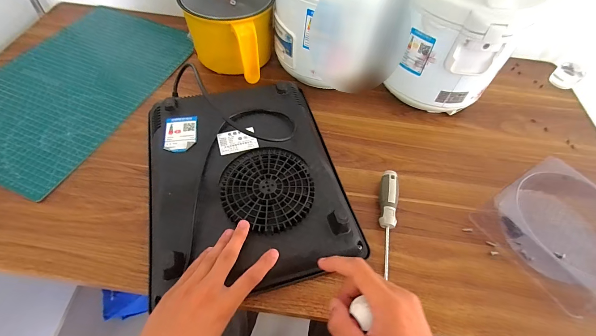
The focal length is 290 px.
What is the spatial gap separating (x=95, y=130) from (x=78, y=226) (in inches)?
7.01

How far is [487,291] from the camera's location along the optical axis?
37.1 cm

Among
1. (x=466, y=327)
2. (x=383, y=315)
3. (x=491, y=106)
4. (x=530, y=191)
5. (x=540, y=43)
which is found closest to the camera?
(x=383, y=315)

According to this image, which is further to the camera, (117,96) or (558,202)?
(117,96)

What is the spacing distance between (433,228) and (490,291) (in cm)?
10.1

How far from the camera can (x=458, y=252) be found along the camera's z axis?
0.40 m

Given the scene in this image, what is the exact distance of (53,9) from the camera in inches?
27.72

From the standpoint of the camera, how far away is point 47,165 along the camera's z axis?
17.28 inches

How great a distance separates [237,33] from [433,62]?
12.64 inches

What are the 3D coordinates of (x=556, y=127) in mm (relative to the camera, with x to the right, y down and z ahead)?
(503, -80, 555)

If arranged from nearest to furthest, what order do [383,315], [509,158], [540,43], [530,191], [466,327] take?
[383,315] < [466,327] < [530,191] < [509,158] < [540,43]

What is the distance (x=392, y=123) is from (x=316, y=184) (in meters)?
0.24

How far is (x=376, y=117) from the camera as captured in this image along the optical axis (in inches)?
21.67

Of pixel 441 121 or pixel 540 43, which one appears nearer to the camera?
pixel 441 121

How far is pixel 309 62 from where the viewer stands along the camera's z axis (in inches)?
19.93

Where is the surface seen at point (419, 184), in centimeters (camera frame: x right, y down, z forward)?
(19.7, 2.6, 46.2)

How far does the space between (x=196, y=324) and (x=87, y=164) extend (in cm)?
33.4

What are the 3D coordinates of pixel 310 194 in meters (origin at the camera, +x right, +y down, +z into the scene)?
(0.017, 0.035, 0.384)

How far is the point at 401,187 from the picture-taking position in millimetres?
457

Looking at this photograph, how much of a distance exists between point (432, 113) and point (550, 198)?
0.23m

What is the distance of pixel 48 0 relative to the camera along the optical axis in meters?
0.69

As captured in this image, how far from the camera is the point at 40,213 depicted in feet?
1.33

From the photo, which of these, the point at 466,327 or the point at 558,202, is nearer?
the point at 466,327
